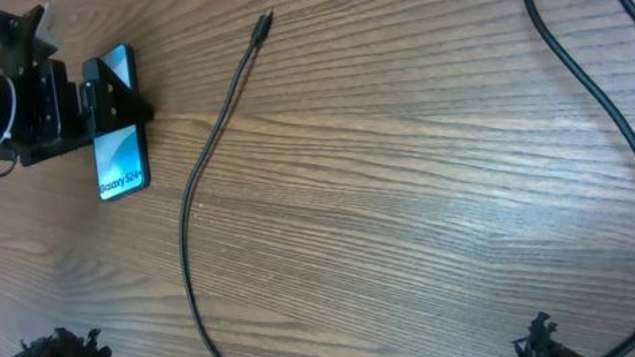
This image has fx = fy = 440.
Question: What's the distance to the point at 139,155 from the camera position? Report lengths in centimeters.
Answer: 43.2

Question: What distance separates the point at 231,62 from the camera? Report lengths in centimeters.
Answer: 39.6

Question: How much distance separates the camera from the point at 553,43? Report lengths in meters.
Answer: 0.254

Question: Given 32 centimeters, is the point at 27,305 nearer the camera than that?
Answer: No

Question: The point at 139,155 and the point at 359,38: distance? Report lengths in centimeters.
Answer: 24.4

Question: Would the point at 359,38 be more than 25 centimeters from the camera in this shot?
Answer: Yes

